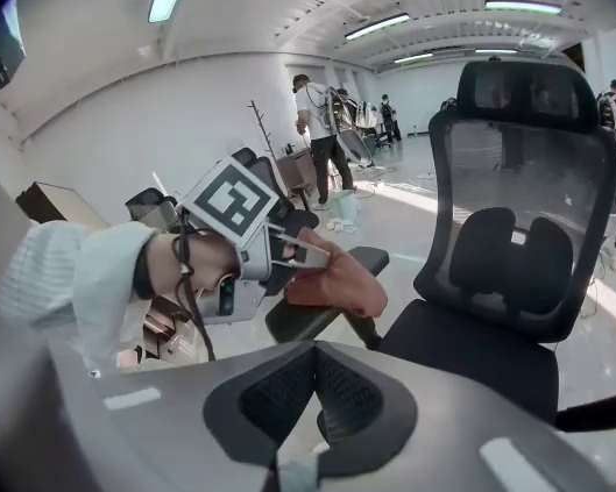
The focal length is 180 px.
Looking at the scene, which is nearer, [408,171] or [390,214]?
[390,214]

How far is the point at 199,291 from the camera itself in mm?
174

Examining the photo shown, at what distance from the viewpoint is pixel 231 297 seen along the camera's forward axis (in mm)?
183

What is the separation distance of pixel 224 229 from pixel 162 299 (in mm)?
1862

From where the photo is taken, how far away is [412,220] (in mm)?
1515

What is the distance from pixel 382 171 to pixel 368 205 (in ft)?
4.45

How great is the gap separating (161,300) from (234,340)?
909mm

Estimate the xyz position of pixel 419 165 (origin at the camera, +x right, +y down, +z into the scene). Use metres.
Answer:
(1.925, -1.433, 2.600)

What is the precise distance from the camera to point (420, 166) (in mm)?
2536

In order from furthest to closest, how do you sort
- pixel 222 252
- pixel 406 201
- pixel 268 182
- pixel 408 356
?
pixel 406 201 → pixel 268 182 → pixel 408 356 → pixel 222 252

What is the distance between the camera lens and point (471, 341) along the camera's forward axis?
30.6 cm

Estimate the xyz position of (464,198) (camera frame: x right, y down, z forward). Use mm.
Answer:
(395, -128, 348)

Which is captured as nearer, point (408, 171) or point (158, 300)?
point (158, 300)

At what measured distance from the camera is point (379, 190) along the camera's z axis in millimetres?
2307

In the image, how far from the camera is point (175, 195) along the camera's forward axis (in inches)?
78.13

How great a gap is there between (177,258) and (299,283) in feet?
0.54

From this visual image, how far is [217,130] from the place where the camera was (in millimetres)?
2174

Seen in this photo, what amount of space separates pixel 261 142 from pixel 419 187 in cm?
248.2

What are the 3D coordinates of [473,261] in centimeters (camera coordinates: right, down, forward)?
(42.1, 3.4, 34.2)

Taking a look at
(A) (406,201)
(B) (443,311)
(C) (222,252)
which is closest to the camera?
(C) (222,252)

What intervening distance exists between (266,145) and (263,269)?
122.40 inches

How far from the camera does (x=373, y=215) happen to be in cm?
183.5

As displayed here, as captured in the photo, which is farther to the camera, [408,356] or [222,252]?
[408,356]
